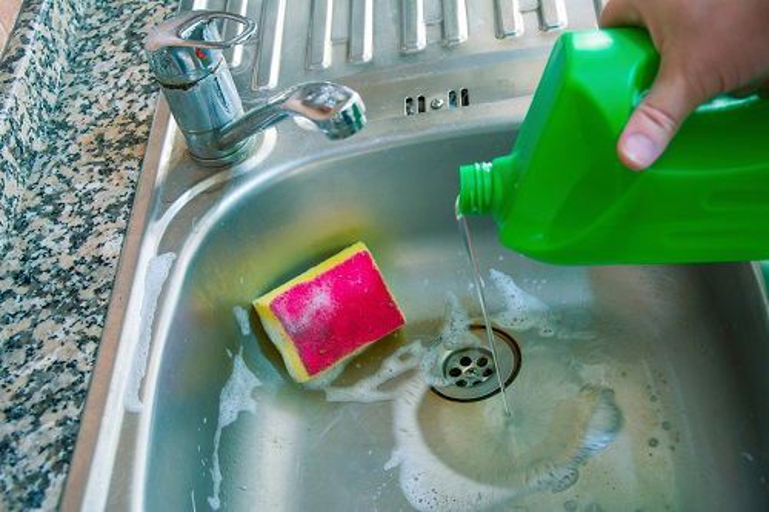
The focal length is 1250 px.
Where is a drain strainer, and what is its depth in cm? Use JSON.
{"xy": [479, 366], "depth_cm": 100.5}
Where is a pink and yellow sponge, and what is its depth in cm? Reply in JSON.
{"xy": [329, 312], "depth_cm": 98.5}
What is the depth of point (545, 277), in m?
1.040
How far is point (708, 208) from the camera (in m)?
0.795
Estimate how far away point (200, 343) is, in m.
0.916
